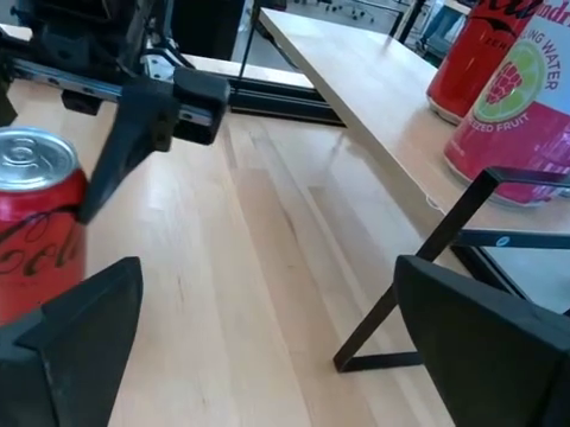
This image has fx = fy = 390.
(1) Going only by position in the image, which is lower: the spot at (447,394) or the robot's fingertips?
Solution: The spot at (447,394)
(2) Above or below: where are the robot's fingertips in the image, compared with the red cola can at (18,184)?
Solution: Below
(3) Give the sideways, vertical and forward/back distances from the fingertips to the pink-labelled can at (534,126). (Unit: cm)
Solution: Right 14.3 cm, up 2.8 cm, forward 10.2 cm
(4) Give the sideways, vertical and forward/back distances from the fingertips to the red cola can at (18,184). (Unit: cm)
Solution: Left 10.6 cm, up 0.7 cm, forward 7.0 cm
